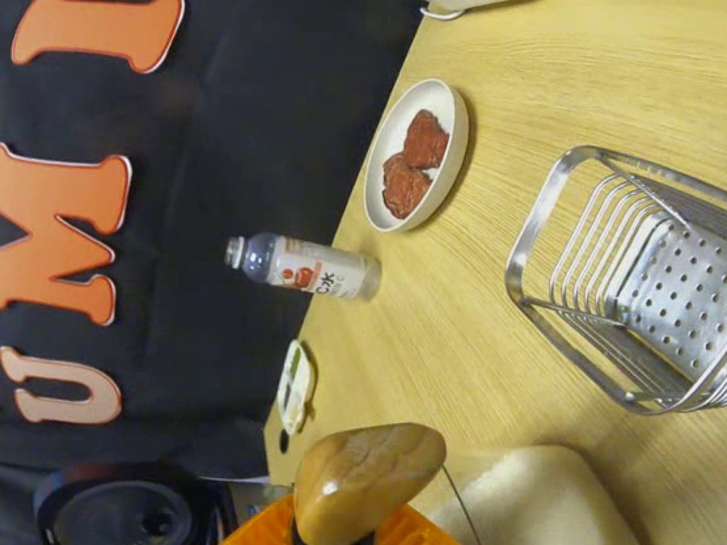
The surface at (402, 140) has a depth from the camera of 52 centimetres.
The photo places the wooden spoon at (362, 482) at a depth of 9 centimetres.
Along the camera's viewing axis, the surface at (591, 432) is 20 centimetres out.
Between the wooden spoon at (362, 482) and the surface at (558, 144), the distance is 29 centimetres.
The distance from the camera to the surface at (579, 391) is 22 centimetres.
